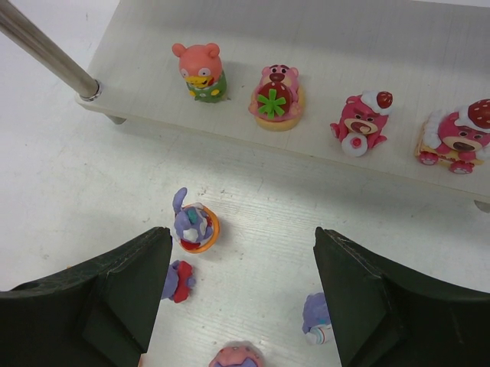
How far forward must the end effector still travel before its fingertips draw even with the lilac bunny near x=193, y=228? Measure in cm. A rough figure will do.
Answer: 7 centimeters.
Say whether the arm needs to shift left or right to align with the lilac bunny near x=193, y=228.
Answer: Left.
